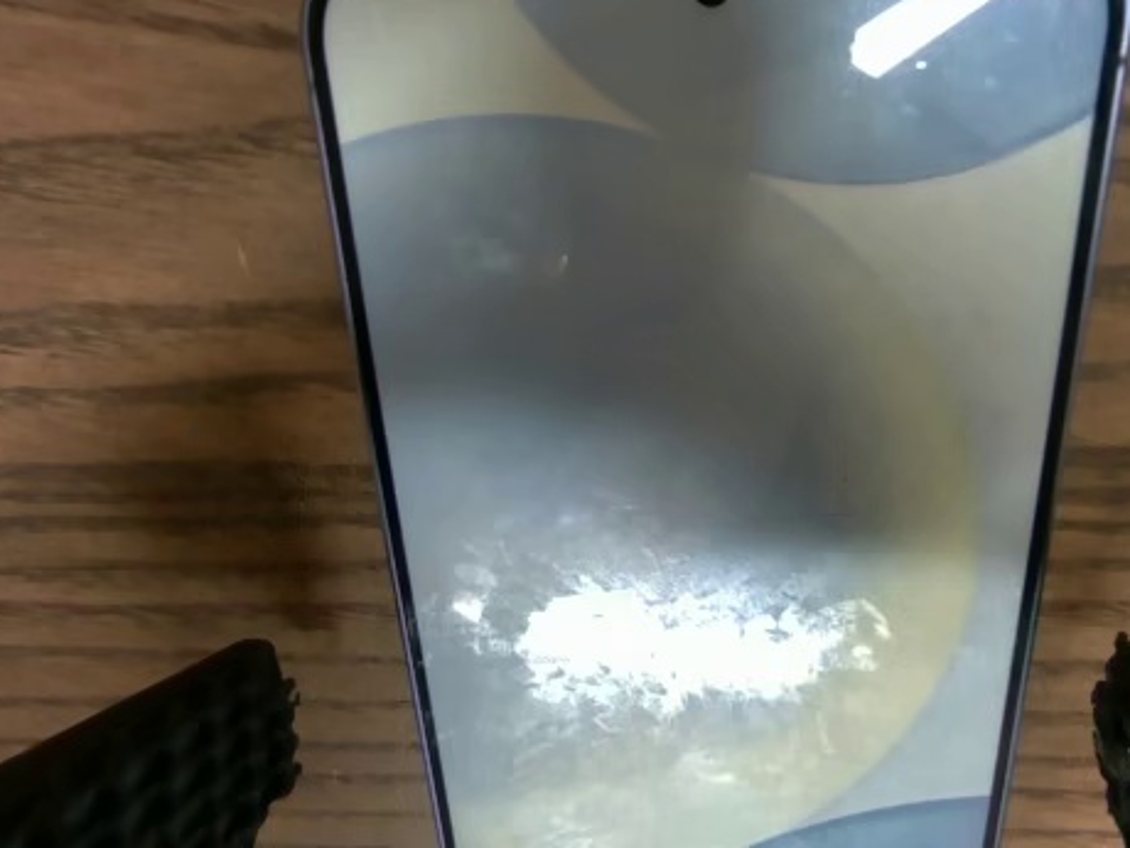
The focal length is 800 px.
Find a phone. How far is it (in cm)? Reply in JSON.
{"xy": [716, 185], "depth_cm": 7.7}
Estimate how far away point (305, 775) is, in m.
0.113
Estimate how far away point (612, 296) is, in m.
0.081
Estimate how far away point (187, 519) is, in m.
0.099
